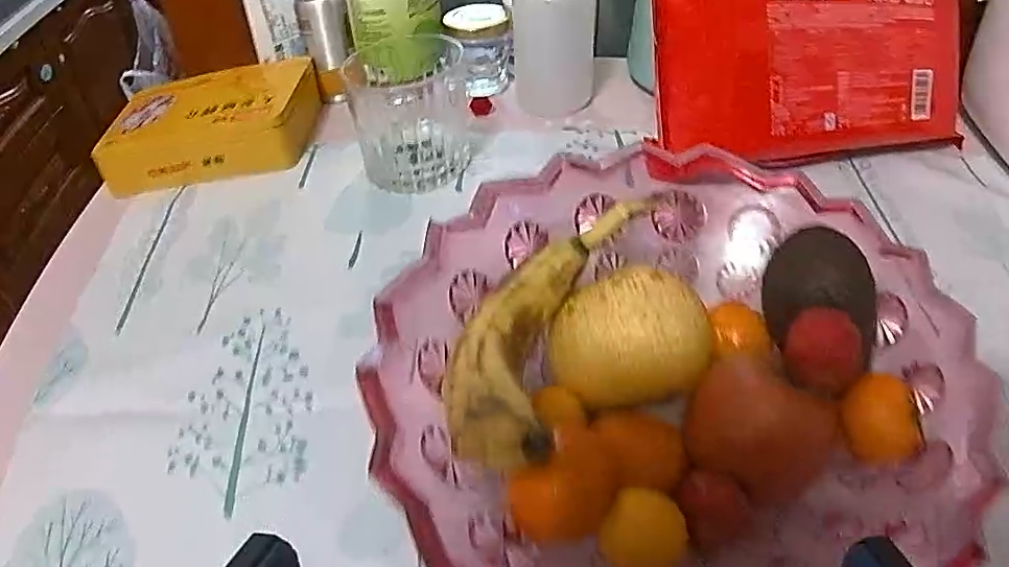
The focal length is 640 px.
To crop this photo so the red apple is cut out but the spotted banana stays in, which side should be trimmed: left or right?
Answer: right
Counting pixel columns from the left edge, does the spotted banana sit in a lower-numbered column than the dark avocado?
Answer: yes
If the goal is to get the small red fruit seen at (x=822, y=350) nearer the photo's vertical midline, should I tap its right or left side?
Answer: right
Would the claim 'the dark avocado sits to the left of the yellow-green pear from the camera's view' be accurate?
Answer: no
